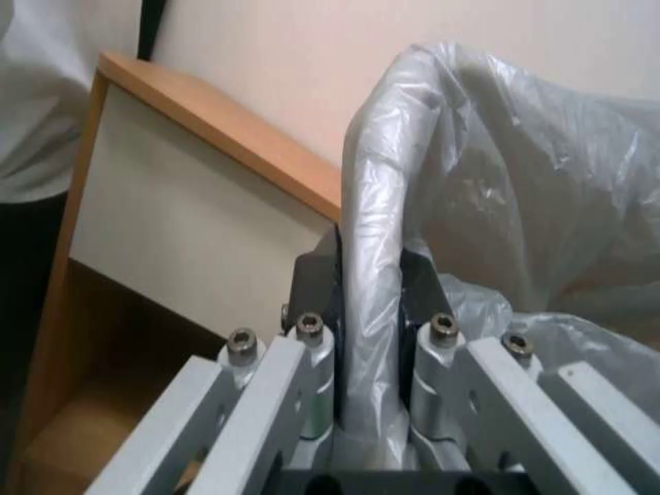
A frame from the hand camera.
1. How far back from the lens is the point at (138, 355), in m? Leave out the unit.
0.580
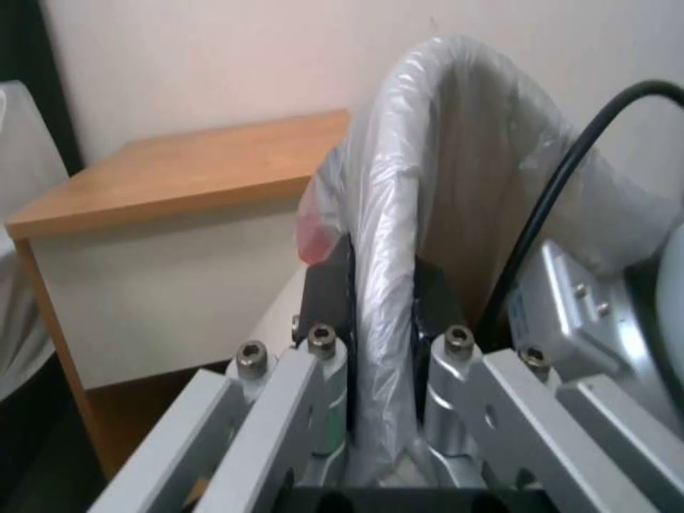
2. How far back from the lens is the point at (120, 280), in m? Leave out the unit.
0.357
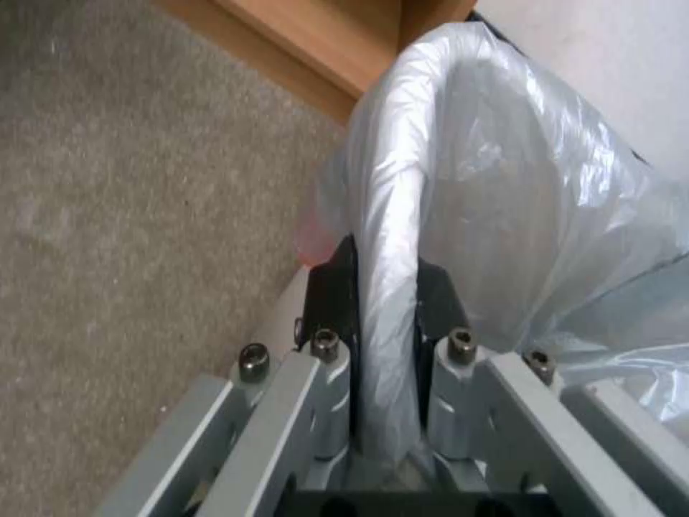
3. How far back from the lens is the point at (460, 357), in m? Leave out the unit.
0.091
